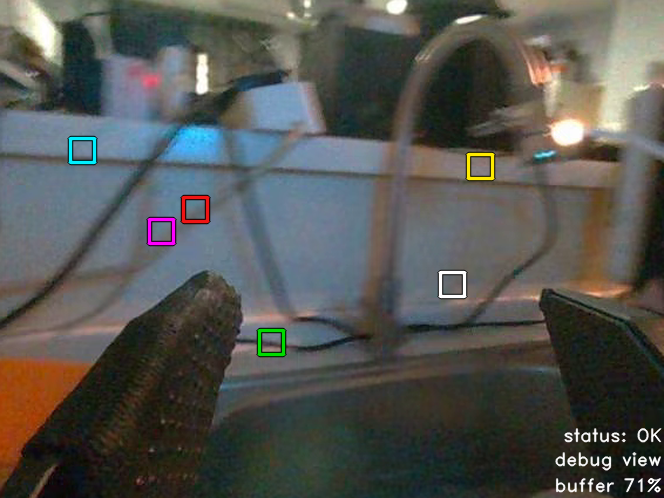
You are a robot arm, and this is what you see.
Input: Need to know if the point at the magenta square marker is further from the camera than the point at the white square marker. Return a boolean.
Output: false
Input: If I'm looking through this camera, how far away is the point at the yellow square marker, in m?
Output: 0.562m
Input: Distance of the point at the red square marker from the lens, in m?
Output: 0.474m
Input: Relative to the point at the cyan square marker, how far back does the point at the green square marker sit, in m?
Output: 0.108m
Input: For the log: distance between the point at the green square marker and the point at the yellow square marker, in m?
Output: 0.318m
